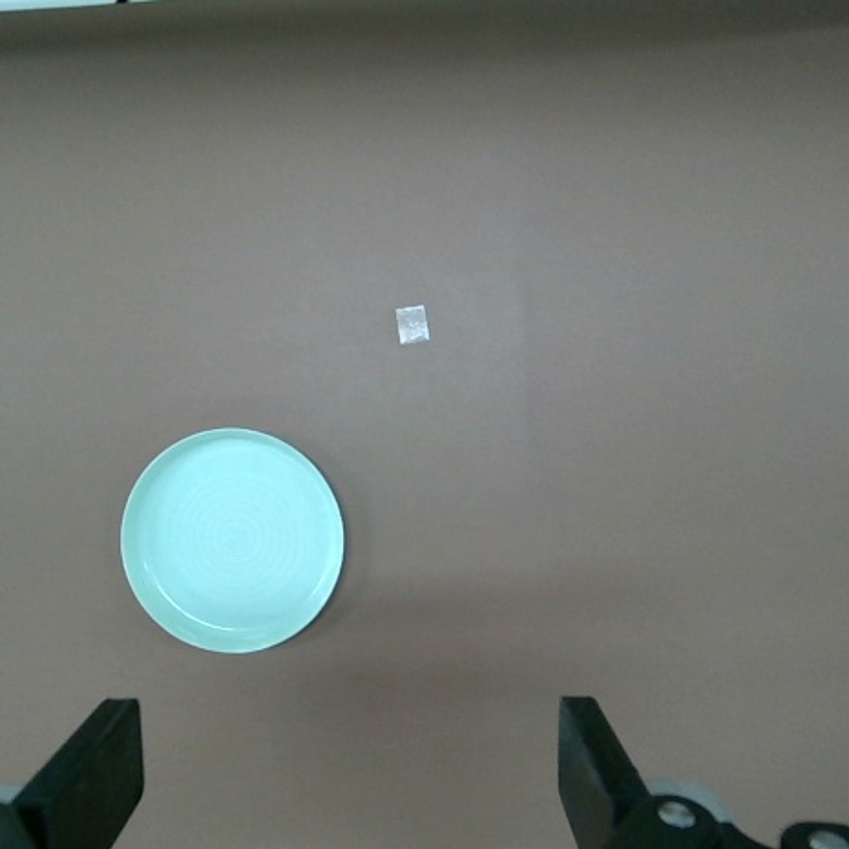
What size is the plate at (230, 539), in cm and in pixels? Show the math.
Actual size ≈ 18.7 cm
Edge pixels: (153, 461), (312, 620)
Size in pixels = √((312 − 153)² + (620 − 461)²) = 225 px
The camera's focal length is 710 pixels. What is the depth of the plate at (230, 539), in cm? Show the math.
Depth = focal length × actual size ÷ size in pixels = 710 × 18.7 ÷ 225 = 59.0 cm
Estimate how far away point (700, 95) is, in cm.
56.6
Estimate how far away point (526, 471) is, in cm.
58.8
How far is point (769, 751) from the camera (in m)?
0.593
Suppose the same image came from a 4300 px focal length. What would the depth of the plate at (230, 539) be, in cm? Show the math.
Depth = focal length × actual size ÷ size in pixels = 4300 × 18.7 ÷ 225 = 357.4 cm
